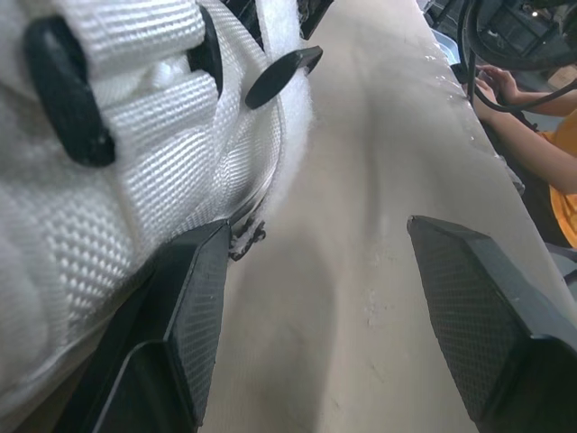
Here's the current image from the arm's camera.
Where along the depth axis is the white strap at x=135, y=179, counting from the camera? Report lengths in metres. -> About 0.061 m.
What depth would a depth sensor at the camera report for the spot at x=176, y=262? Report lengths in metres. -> The spot at x=176, y=262 sits about 0.070 m away.
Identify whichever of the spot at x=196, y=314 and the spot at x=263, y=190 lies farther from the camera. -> The spot at x=263, y=190, I'd say.
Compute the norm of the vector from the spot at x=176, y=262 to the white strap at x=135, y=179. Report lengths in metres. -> 0.018 m
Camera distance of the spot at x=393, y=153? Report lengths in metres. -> I'd say 0.185 m.
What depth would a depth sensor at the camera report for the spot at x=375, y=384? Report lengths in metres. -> Looks like 0.098 m.
